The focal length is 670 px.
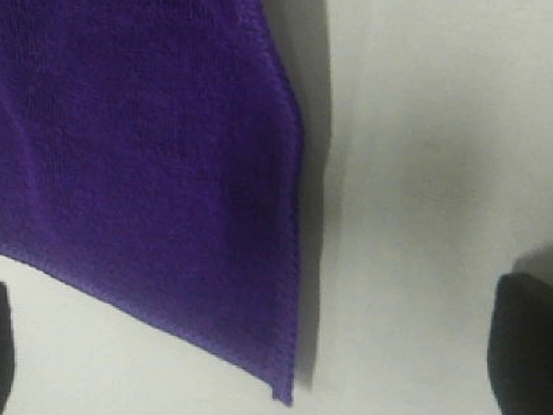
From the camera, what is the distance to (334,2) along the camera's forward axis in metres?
0.111

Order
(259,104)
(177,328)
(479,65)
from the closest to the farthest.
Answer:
(479,65) < (259,104) < (177,328)

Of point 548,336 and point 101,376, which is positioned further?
point 101,376

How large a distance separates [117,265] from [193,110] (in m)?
0.046

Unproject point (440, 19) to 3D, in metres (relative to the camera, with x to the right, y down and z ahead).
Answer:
(0.026, -0.029, 0.104)

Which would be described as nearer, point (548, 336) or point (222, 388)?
point (548, 336)

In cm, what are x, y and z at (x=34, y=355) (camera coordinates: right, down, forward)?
(-6.6, 4.0, 18.6)

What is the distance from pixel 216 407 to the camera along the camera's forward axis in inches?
6.21

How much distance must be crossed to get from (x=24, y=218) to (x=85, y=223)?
2.1 cm

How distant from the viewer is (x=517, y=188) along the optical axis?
108 millimetres

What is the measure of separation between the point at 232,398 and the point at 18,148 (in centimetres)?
7.9

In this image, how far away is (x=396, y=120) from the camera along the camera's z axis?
11.3 cm

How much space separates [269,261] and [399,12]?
0.057 metres

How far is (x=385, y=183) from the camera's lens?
11.8cm

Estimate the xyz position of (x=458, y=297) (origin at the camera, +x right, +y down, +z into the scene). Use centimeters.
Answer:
(3.1, 1.5, 11.9)

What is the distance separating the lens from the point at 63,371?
0.182 meters

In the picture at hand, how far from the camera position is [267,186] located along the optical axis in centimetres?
13.3

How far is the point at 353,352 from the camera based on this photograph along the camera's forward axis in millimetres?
134

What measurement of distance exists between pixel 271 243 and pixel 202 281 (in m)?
0.022

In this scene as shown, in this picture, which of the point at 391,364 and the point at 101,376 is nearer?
the point at 391,364

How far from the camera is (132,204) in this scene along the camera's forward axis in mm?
152

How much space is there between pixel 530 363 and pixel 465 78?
0.046 metres

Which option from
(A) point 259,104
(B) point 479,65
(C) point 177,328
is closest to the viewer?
(B) point 479,65
